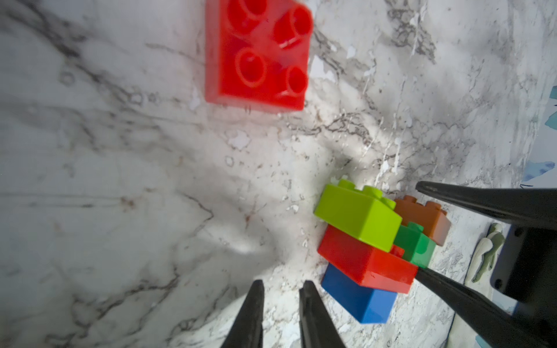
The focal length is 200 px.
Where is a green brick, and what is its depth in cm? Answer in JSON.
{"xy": [358, 212], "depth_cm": 9.1}
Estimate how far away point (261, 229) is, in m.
0.097
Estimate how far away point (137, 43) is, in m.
0.060
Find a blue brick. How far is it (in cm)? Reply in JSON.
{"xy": [366, 302], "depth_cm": 10.7}
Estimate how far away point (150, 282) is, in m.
0.075
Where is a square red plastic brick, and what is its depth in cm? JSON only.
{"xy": [370, 266], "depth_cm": 9.8}
